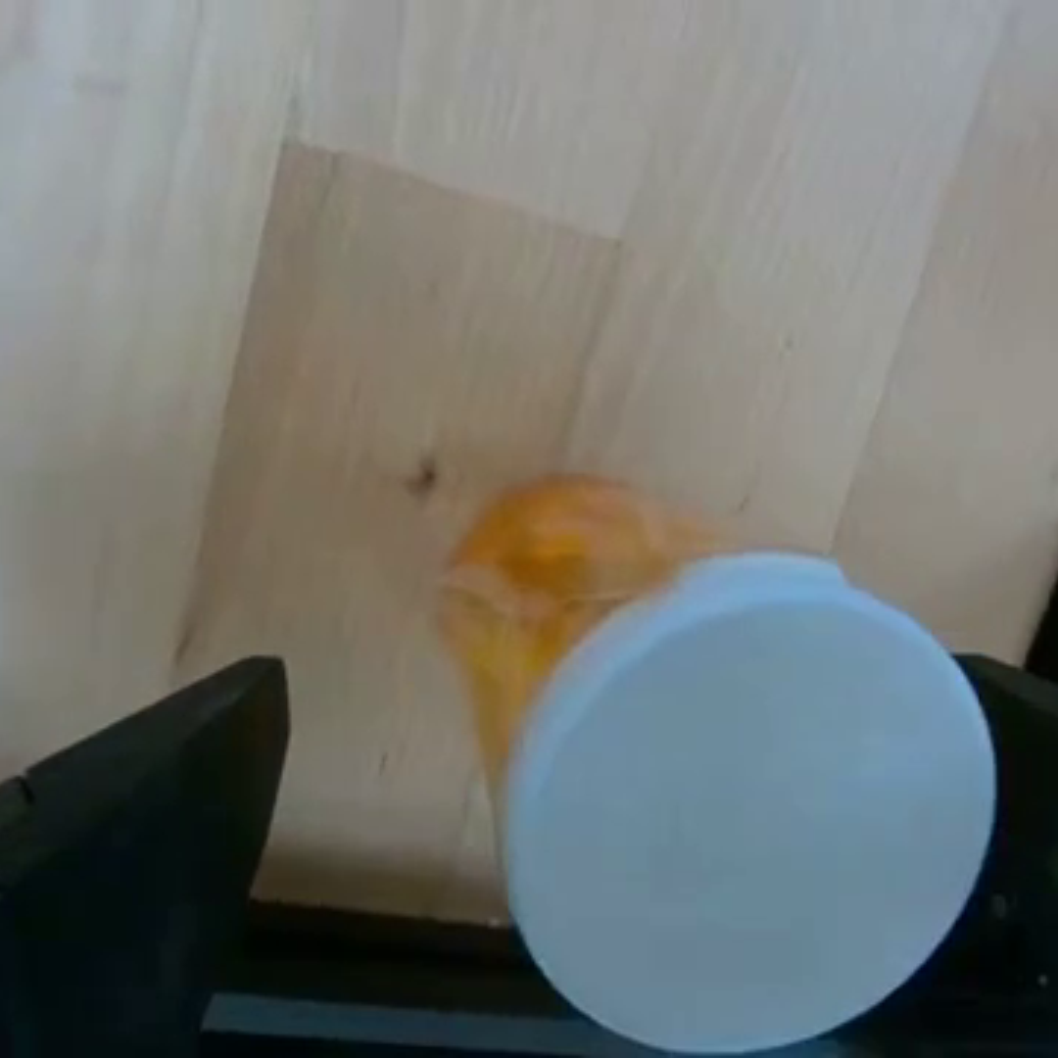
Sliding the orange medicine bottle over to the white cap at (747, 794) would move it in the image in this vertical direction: down.
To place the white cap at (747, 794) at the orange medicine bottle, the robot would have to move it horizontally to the left in the image.
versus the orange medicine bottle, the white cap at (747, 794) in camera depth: closer
